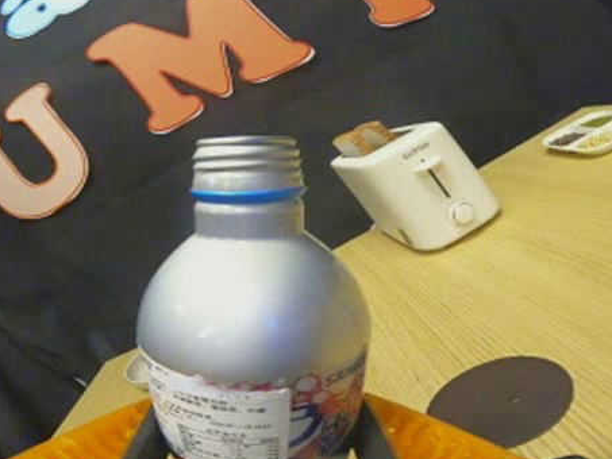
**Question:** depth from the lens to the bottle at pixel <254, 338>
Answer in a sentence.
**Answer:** In camera coordinates, the bottle at pixel <254, 338> has a depth of 3.6 in.

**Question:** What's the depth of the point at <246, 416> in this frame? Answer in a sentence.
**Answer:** Looking through the camera, the point at <246, 416> is about 3.7 in away.

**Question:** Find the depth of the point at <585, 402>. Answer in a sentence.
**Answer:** The distance between the lens and the point at <585, 402> is 8.0 in.

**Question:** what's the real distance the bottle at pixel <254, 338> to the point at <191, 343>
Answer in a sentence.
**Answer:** The bottle at pixel <254, 338> and the point at <191, 343> are 0.6 in apart.

